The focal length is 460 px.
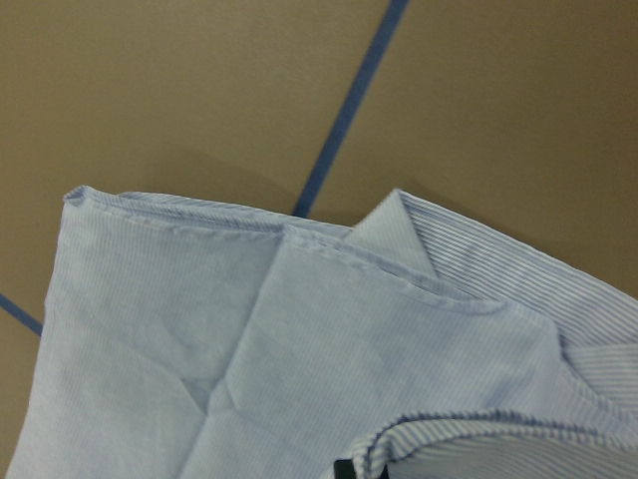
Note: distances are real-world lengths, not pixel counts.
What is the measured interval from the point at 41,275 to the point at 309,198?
222 mm

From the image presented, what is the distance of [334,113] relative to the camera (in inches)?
10.81

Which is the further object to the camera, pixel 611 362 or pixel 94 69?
pixel 94 69

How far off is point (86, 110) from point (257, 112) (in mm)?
134

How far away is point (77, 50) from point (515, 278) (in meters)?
0.330

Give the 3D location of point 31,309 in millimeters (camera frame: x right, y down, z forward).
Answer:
(-223, 55, 355)

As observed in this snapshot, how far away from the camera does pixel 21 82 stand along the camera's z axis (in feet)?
1.138

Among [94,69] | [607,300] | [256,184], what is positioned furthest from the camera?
[94,69]

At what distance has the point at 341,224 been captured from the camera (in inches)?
10.80

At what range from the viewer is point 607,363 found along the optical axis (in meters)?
0.233

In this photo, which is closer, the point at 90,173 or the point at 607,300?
the point at 607,300

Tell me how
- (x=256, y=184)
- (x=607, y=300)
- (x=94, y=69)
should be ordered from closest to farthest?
(x=607, y=300) → (x=256, y=184) → (x=94, y=69)

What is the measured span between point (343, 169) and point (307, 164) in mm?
23

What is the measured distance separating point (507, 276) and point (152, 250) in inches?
8.53

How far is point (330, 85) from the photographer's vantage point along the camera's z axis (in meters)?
0.275

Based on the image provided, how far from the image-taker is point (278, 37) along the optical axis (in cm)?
28.3

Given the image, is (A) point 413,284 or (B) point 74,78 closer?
(A) point 413,284

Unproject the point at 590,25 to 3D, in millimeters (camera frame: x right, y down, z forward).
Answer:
(137, -108, 232)

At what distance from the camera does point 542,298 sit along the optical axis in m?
0.234

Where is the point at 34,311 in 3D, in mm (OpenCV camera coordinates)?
(-220, 57, 354)

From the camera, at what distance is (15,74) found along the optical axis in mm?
348

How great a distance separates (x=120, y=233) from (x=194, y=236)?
2.16 inches

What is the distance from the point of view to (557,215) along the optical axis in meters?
0.241
